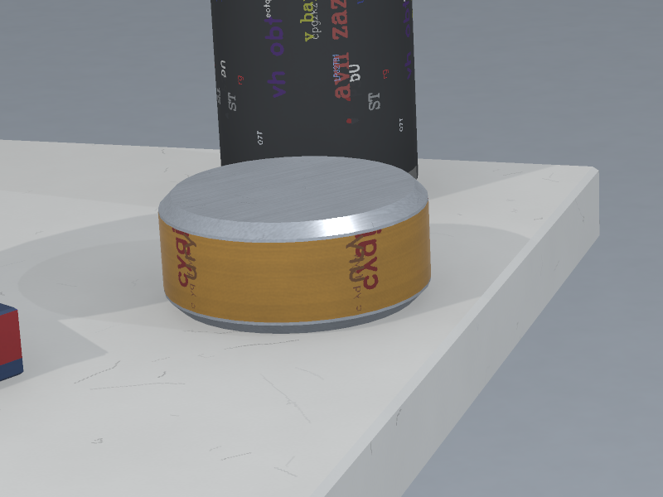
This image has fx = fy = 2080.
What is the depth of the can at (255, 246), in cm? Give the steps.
Real size ≈ 8.3 cm
Opposite edges: (161, 252), (429, 237)
Size in pixels = √((429 − 161)² + (252 − 237)²) = 268 px
Distance = focal length × real size / size in pixels = 2080 × 8.3 / 268 = 64.4 cm
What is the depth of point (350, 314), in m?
0.626
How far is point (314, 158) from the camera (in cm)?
68.8
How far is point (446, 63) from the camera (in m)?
4.314
